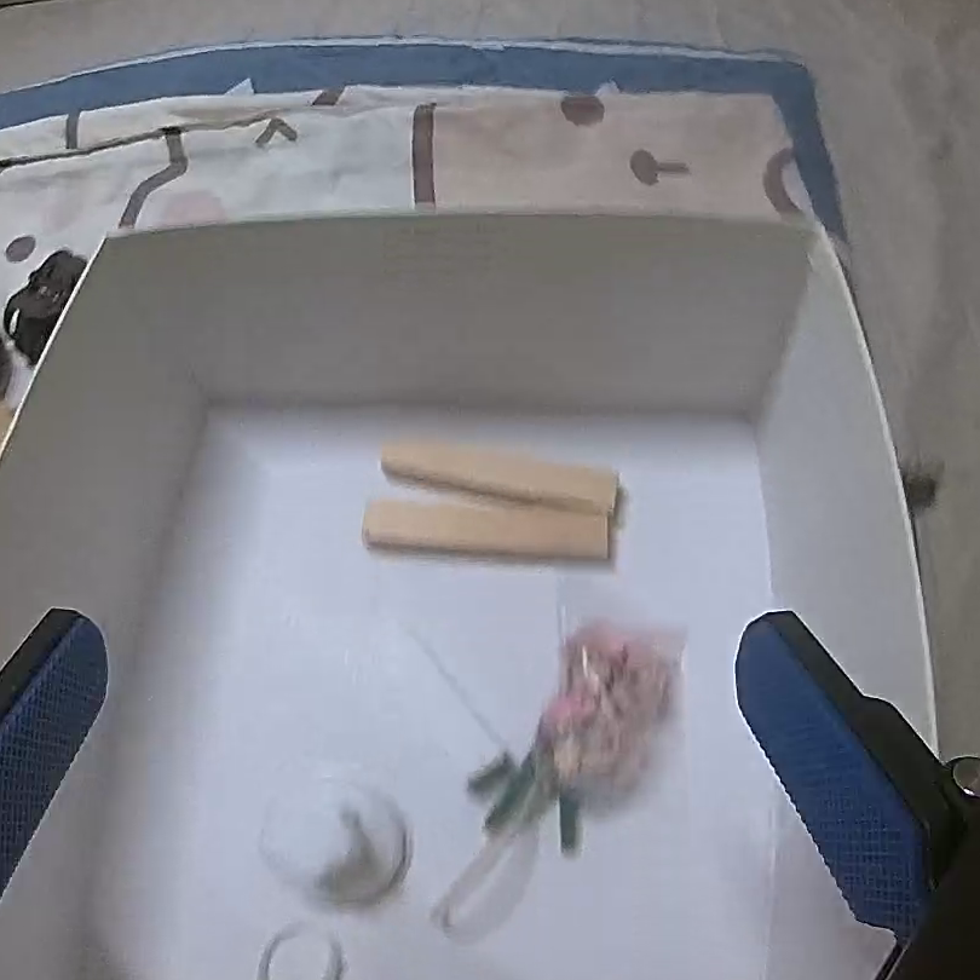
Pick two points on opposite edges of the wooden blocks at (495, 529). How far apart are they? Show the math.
True span ≈ 9.6 cm
Endpoints: (363, 520), (610, 538)
Span in the image = √((610 - 363)² + (538 - 520)²) = 248 px
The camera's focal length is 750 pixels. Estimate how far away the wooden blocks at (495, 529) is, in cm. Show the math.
Distance = focal length · true span / span in the image = 750 · 9.6 / 248 = 29.0 cm
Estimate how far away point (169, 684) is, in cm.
26.5
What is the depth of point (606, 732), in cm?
23.9
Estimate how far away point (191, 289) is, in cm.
27.0
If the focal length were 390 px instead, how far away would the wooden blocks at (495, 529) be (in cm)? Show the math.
Distance = focal length · true span / span in the image = 390 · 9.6 / 248 = 15.1 cm
